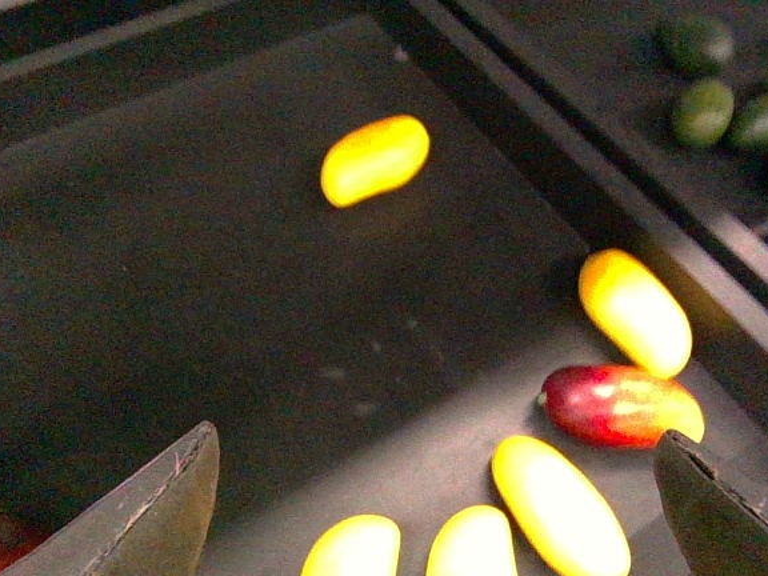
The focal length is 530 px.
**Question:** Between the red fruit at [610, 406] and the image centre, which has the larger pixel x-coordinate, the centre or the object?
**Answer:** The object

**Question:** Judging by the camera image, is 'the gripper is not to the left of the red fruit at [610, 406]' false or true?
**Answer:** False

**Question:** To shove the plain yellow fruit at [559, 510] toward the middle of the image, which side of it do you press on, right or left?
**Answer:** Right

